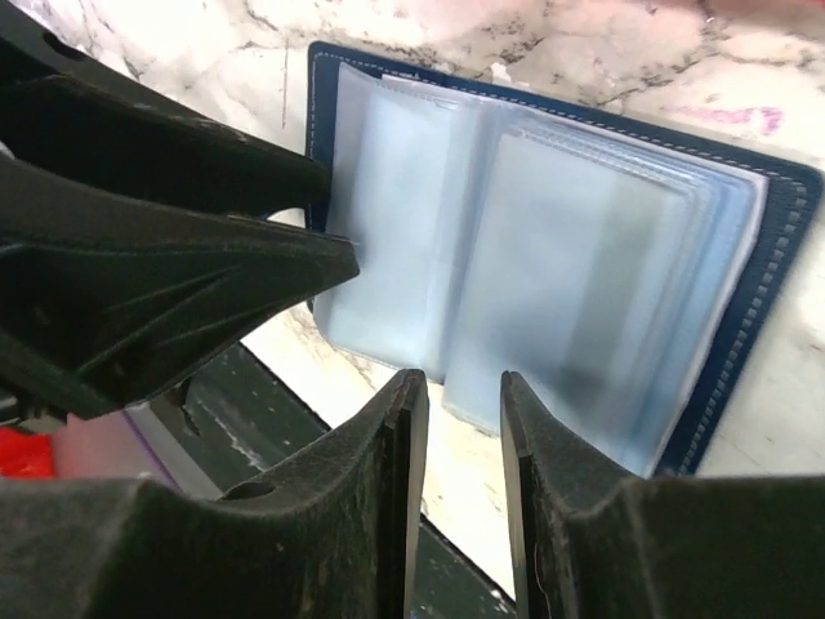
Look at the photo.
> Edge to edge, how wide is the card holder at pixel 585,232, in centimetres? Just the number.
10.3
> Range to the card holder at pixel 585,232, in centimetres? Just the number.
14.2
